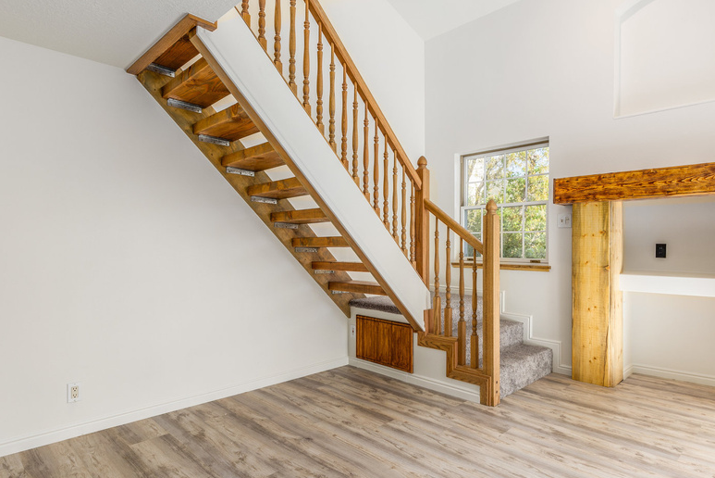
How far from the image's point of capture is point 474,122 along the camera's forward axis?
4.59 metres

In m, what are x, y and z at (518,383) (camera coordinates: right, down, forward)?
(1.28, 1.15, 3.41)

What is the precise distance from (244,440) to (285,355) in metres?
1.18

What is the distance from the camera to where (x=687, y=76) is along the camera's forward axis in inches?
130

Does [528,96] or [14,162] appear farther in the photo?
[528,96]

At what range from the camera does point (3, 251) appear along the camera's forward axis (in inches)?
105

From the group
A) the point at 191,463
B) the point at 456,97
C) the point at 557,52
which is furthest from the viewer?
the point at 456,97

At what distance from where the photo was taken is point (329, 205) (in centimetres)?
288

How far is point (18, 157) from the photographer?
8.96 ft

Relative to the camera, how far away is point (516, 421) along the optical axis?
284cm

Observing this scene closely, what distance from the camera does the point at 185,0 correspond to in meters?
2.21

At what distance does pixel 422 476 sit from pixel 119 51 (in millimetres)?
2969

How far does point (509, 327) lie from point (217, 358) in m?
2.50

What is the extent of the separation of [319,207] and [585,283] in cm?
225

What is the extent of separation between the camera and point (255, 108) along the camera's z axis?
2.55 metres

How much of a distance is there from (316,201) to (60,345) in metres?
1.78

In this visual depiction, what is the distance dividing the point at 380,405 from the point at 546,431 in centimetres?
115

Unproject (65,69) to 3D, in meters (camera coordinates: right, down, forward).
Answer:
(-1.77, -1.03, 2.88)

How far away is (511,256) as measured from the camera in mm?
4366

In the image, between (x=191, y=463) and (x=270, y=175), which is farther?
(x=270, y=175)

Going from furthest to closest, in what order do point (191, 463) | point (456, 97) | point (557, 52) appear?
point (456, 97) → point (557, 52) → point (191, 463)

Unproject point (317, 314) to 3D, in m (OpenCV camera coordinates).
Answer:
(-0.35, 0.70, 4.12)

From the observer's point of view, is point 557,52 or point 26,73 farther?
point 557,52
